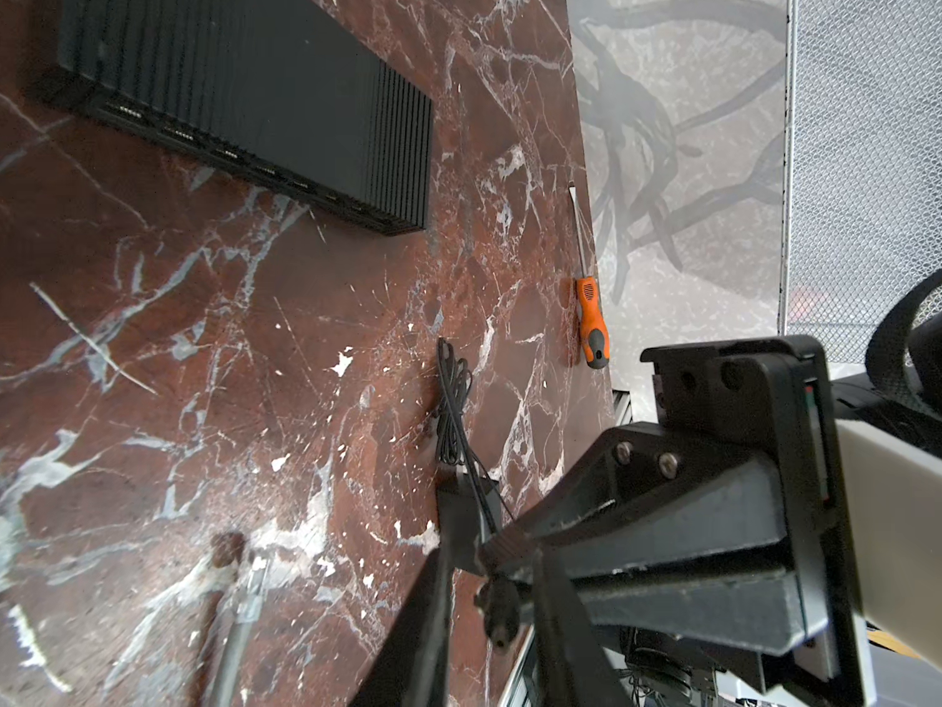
Tapping the plug on its left side as the camera sees it: will that move the plug away from the switch?
[A] yes
[B] no
[A] yes
Is pulling the switch to the right in the photo a way to move it away from the plug?
[A] no
[B] yes
[A] no
Reading the picture as a north-up map, is the plug further north than the switch?
[A] no
[B] yes
[A] no
